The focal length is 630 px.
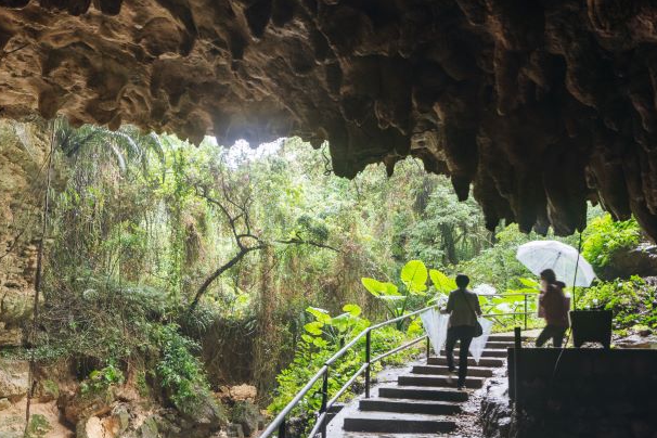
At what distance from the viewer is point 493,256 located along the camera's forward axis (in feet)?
63.8

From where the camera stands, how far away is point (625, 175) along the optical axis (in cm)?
597

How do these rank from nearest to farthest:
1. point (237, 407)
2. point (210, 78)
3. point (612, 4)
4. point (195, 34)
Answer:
point (612, 4)
point (195, 34)
point (210, 78)
point (237, 407)

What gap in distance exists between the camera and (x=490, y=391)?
826cm

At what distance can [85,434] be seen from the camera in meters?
13.2

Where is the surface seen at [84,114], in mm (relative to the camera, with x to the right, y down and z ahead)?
(-2852, -1203, 7521)

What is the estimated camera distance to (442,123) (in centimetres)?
592

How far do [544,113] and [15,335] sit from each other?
12.0 meters

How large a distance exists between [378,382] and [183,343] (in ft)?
23.2

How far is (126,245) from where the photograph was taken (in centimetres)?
1538

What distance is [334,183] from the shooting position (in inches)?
760

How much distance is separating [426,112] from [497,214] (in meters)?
1.55

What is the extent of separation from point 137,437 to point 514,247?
1243 centimetres

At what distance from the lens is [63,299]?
14.4 m

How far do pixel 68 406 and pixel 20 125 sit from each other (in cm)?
603

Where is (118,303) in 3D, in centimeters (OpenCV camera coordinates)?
(-506, 205, 1513)

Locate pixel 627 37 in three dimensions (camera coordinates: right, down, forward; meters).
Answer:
(2.24, -1.35, 4.79)

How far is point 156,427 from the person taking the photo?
14381 mm

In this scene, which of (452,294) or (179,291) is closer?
(452,294)

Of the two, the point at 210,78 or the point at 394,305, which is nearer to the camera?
the point at 210,78

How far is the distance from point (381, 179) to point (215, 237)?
561cm

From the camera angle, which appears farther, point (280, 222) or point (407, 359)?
point (280, 222)

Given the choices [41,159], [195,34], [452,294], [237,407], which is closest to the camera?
[195,34]
